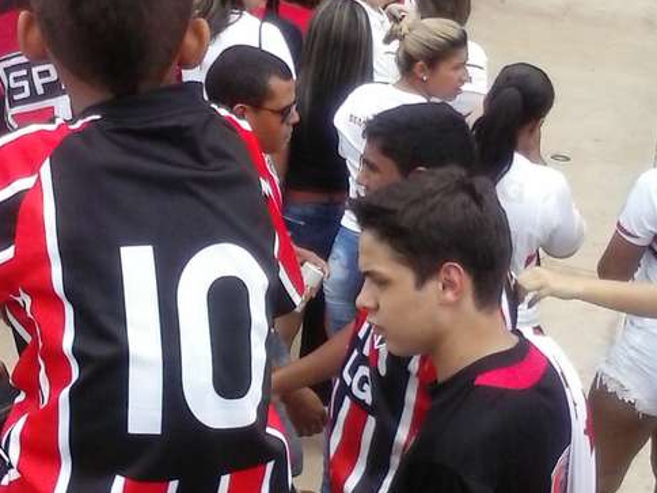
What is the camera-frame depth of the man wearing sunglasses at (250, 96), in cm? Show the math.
Opposite edges: (208, 68), (287, 144)
Physical size across the line of sight: about 33.9 cm
Size in pixels = sqrt((287 - 208)^2 + (144 - 68)^2) = 110 px
Focal length: about 1230 px
Depth = focal length * physical size / size in pixels = 1230 * 33.9 / 110 = 379.1 cm
